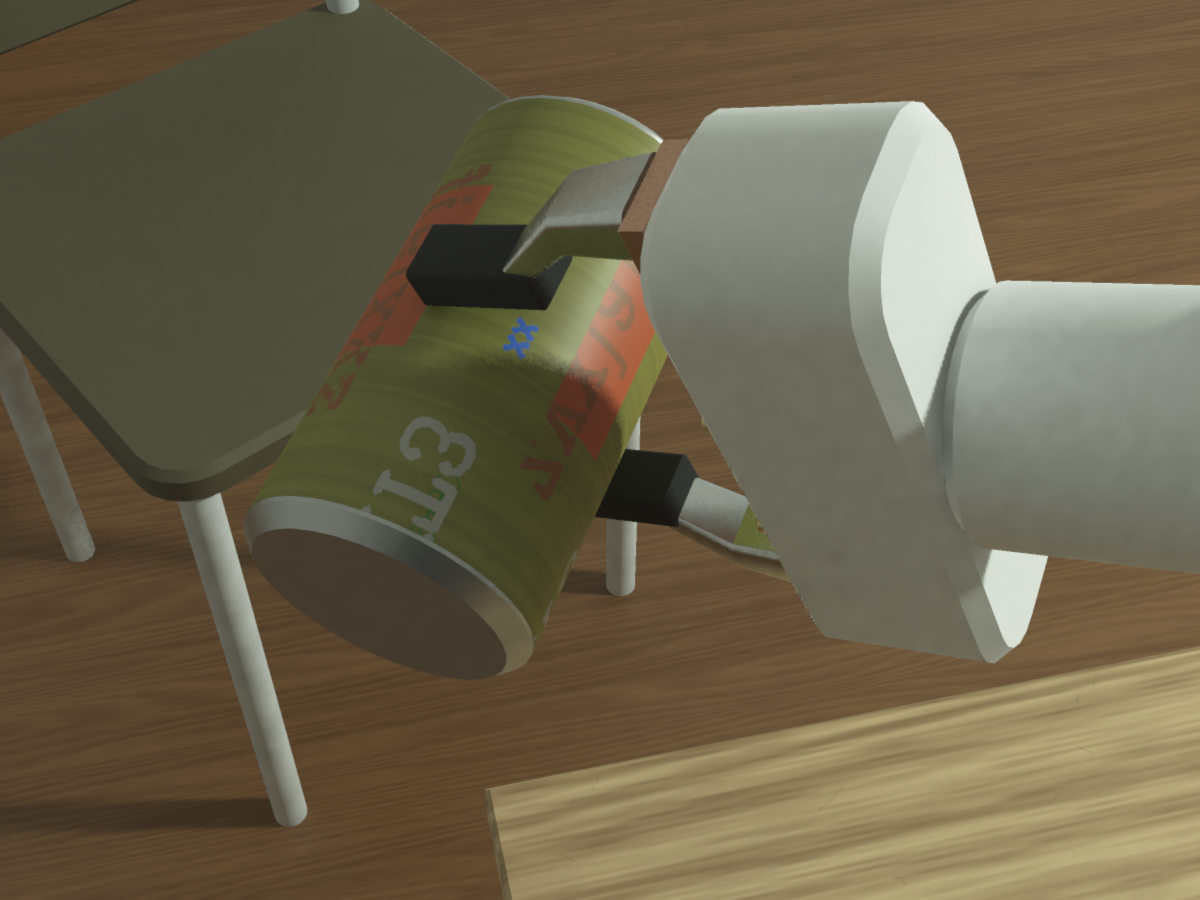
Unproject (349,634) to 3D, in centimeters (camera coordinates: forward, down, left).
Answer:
(33.9, 4.1, 5.5)

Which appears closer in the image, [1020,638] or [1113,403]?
[1113,403]

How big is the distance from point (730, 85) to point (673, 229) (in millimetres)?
1873

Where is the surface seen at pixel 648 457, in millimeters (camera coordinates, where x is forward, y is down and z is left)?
(361, 2, -11)

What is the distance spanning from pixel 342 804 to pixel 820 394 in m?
1.154

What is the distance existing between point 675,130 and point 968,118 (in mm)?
387

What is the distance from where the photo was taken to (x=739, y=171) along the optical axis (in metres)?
0.256

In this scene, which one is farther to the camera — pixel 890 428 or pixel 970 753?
pixel 970 753

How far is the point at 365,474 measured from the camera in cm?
29.7

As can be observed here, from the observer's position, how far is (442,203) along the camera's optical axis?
0.342 m

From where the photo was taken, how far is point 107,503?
5.140ft

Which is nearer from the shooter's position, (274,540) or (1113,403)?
(1113,403)

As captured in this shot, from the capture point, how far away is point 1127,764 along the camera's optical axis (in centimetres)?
63.7

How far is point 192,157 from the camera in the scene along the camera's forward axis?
3.950ft

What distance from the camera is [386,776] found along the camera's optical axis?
1.355 metres

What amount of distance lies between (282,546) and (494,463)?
0.154 feet

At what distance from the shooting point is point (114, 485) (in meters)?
1.583
